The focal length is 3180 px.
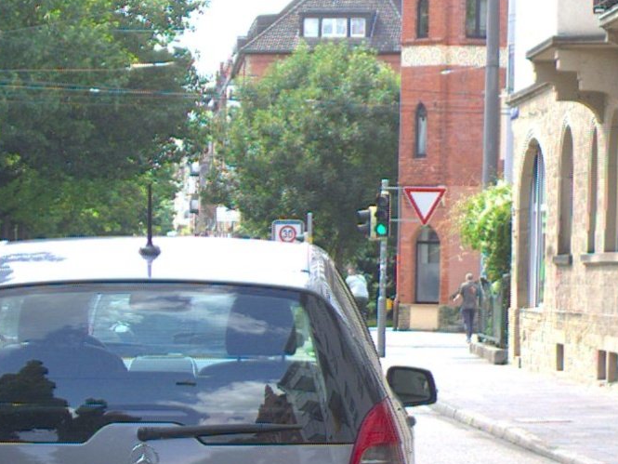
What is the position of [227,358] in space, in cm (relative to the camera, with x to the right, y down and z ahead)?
(-23, 36, 907)

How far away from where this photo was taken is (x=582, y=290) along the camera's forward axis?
4861 cm

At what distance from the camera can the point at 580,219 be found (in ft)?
161

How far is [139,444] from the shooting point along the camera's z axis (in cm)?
904

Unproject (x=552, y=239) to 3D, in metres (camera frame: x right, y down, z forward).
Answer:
(4.08, 0.12, 53.36)

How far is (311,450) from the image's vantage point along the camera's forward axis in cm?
908

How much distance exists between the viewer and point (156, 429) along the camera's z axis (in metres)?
9.08

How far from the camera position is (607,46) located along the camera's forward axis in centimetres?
4122

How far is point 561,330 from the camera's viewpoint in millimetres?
50954

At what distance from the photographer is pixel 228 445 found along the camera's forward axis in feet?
29.8

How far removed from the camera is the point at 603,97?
43.7m
